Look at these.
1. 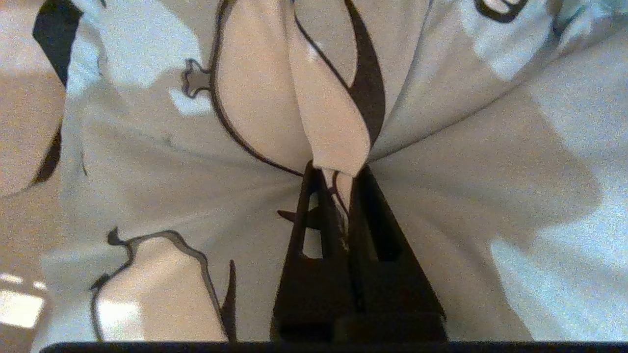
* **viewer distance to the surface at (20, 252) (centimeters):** 63.8
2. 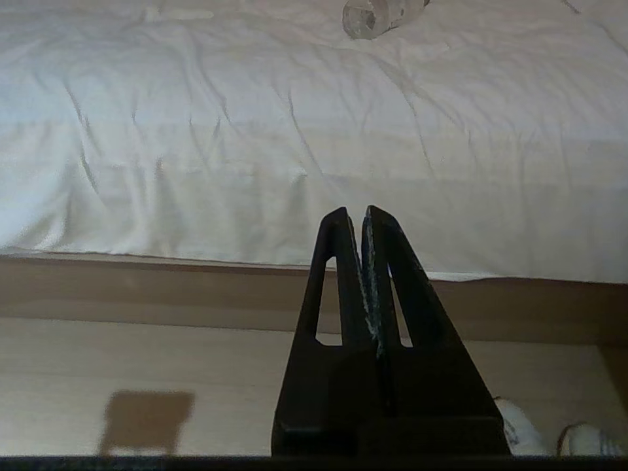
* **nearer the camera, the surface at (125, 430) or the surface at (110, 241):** surface at (110, 241)
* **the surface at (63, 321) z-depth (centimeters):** 96.9
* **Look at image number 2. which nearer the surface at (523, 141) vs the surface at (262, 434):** surface at (523, 141)
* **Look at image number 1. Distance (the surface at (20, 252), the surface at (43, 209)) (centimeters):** 9.8
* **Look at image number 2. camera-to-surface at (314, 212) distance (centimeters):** 56.1
